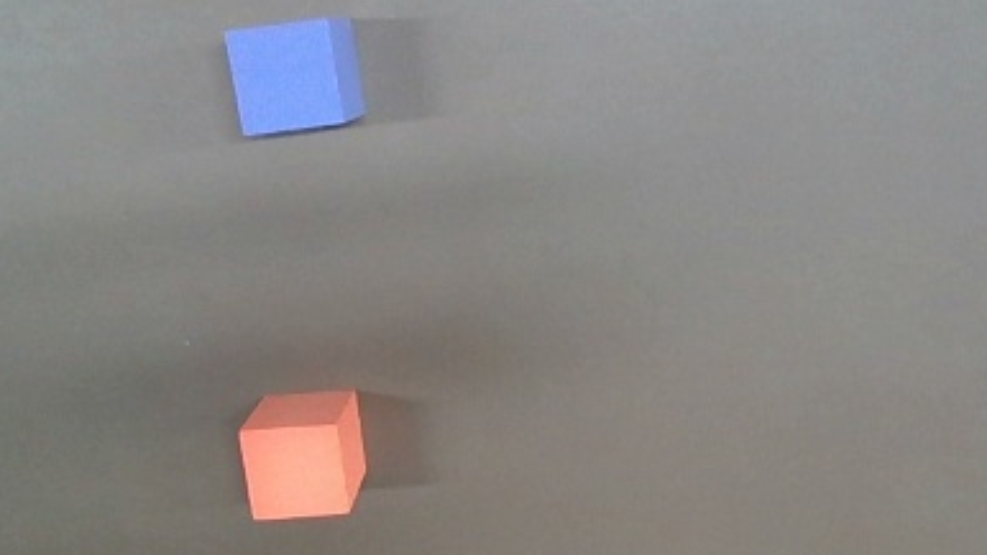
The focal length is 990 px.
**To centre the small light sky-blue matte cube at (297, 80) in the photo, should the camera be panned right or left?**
Left

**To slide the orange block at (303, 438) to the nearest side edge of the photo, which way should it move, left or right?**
Left

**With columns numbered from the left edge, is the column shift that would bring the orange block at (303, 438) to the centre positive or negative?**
Positive

